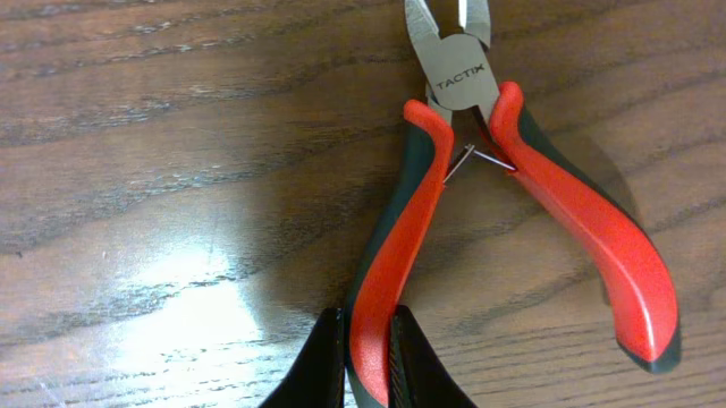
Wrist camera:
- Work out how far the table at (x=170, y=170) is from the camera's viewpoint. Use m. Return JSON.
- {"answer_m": 0.087}
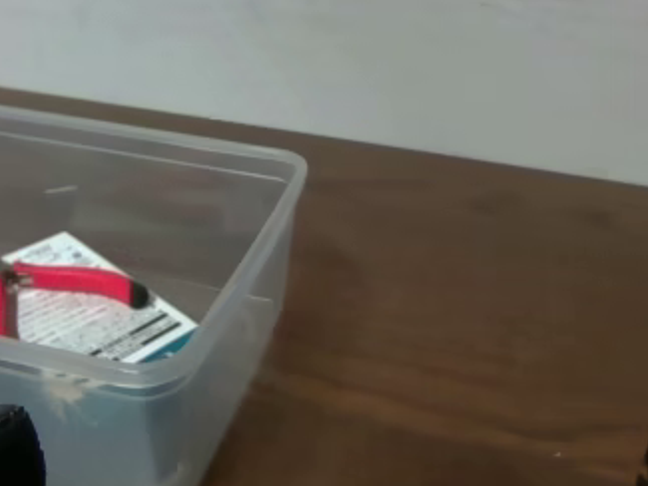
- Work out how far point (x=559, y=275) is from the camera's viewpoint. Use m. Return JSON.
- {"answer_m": 0.451}
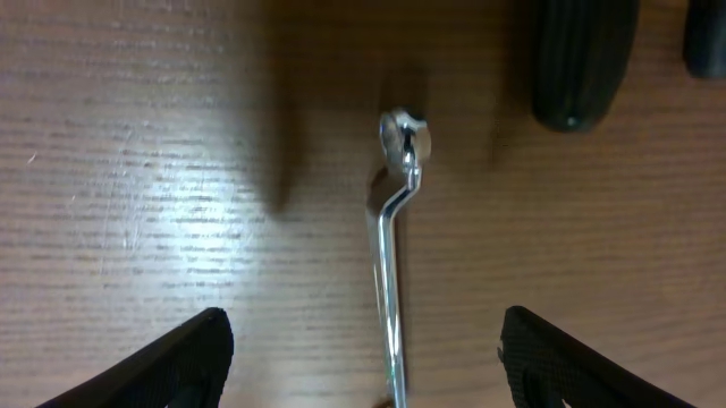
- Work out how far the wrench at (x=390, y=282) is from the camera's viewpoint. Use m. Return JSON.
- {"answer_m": 0.136}
